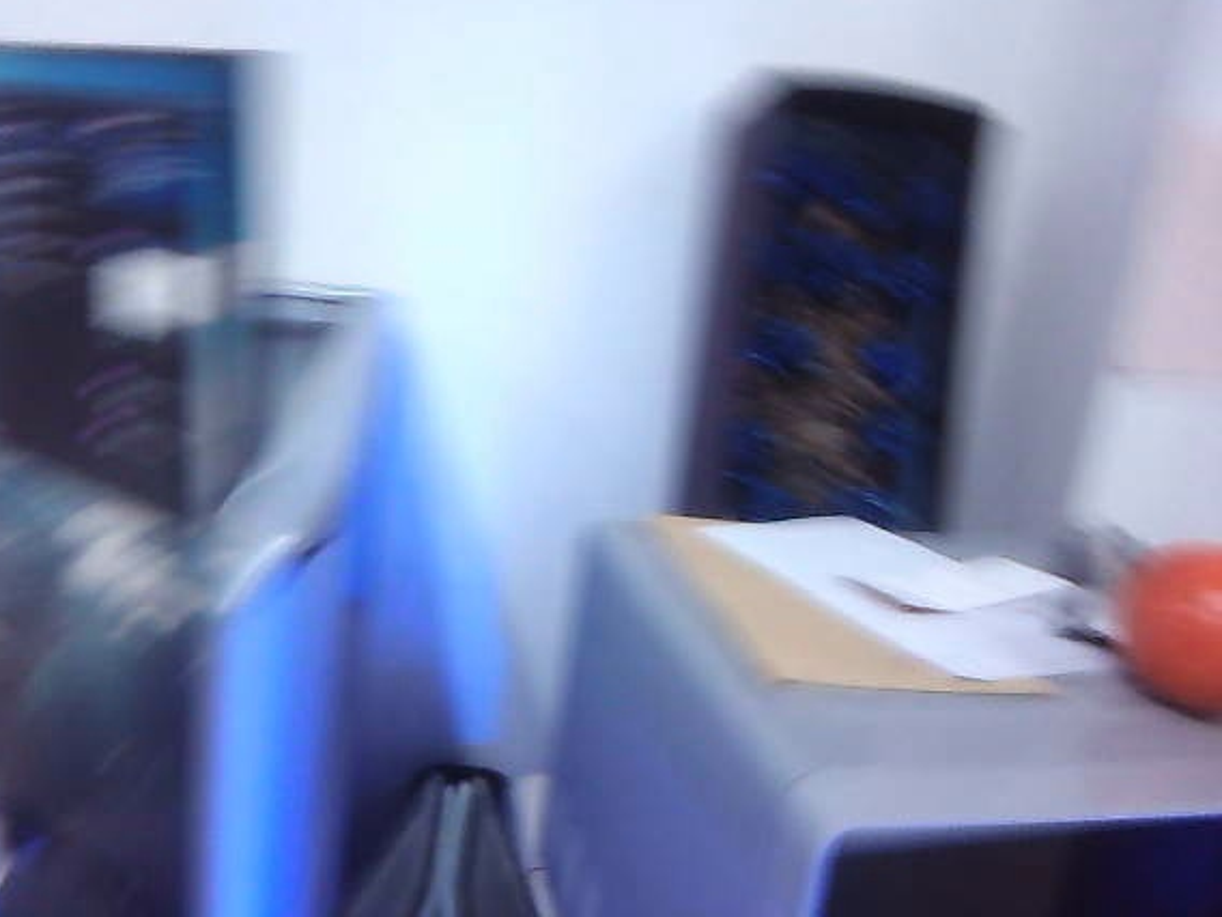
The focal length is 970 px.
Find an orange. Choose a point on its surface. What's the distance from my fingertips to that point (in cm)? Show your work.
Where the fingertips would meet: at (457, 794), depth ≈ 9.5 cm
Orange: at (1175, 625), depth ≈ 42.9 cm
Forward = object depth - fingertip depth = 42.9 - 9.5 = 33.4 cm
Right of the fingertips ≈ 28.2 cm
Down from the fingertips ≈ 5.9 cm
Total distance = √(forward² + right² + down²) = √(33.4² + 28.2² + 5.9²) = 44.1 cm
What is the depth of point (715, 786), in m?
0.400
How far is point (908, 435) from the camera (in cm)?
86.5
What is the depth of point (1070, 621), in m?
0.531
